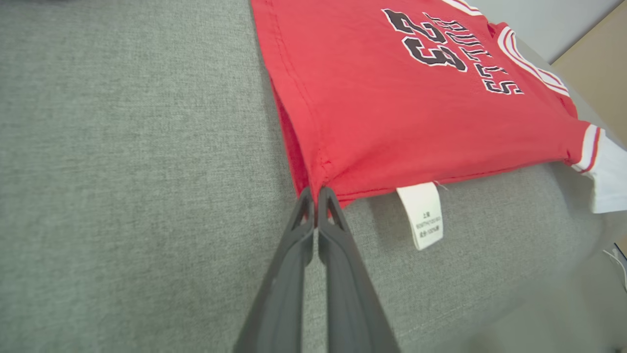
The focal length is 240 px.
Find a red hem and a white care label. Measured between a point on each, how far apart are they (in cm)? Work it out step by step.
Red hem: pixel (382, 189), depth ~ 13.5 cm
White care label: pixel (423, 215), depth ~ 12.3 cm
Difference across the image ~ 2.3 cm
Depth difference = 13.5 - 12.3 = 1.2 cm
Straight-line distance = sqrt(difference across the image**2 + depth difference**2) = sqrt(2.3**2 + 1.2**2) = 2.6 cm
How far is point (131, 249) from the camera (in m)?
0.091
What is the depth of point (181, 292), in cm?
9.2
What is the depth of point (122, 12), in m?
0.132
